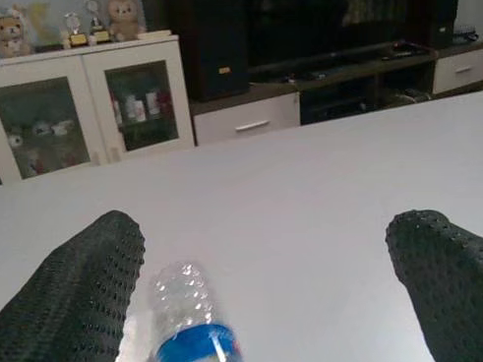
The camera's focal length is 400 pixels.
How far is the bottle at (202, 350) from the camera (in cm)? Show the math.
Actual span ≈ 4.6 cm
Opposite edges: (156, 357), (237, 345)
Apparent span = √((237 − 156)² + (357 − 345)²) = 82 px
Depth = focal length × actual span / apparent span = 400 × 4.6 / 82 = 22.4 cm
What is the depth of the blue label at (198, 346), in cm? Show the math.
Actual span ≈ 4.4 cm
Opposite edges: (158, 358), (235, 337)
Apparent span = √((235 − 158)² + (358 − 337)²) = 80 px
Depth = focal length × actual span / apparent span = 400 × 4.4 / 80 = 22.0 cm
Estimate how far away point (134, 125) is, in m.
1.33
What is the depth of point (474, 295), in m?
0.07
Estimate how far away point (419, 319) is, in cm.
9.0
